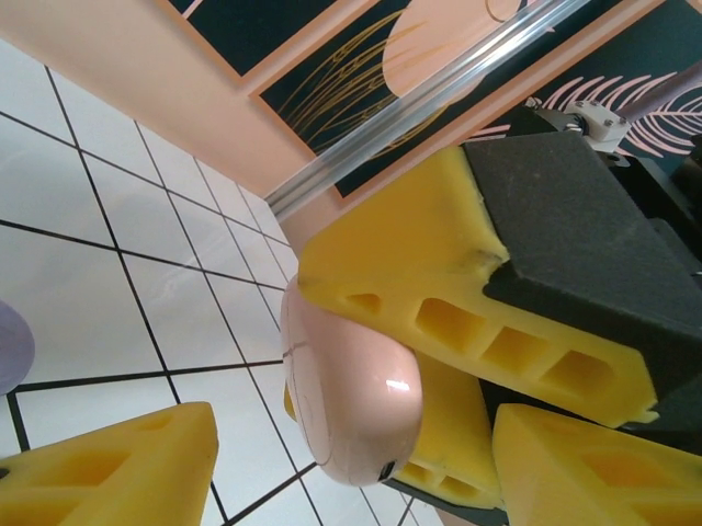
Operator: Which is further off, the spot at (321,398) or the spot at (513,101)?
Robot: spot at (513,101)
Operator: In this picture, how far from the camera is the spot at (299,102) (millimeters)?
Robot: 630
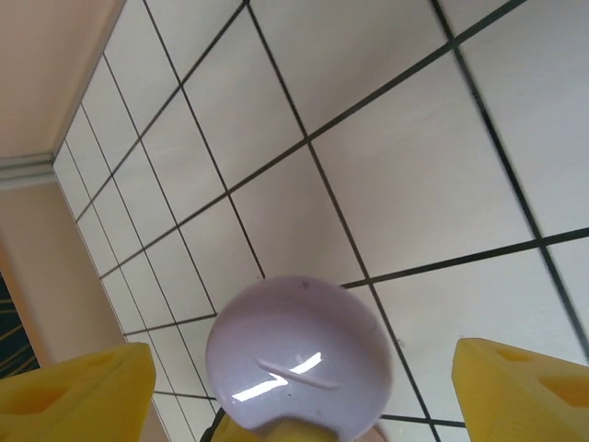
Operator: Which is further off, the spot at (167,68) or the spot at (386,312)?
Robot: spot at (167,68)
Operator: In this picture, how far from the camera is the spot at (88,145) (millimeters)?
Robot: 471
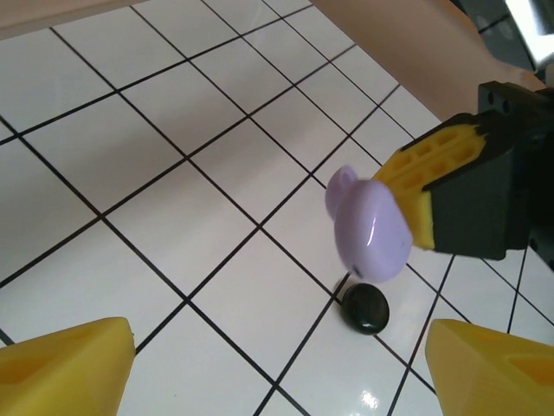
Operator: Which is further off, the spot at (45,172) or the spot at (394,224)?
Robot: spot at (45,172)
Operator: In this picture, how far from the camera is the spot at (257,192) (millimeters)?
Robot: 357
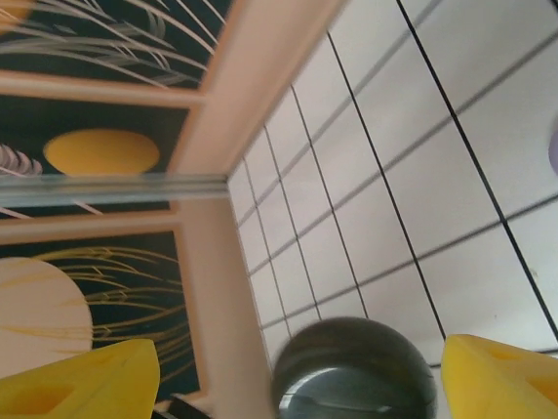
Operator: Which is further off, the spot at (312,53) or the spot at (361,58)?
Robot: spot at (312,53)
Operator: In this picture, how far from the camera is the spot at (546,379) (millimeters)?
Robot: 67
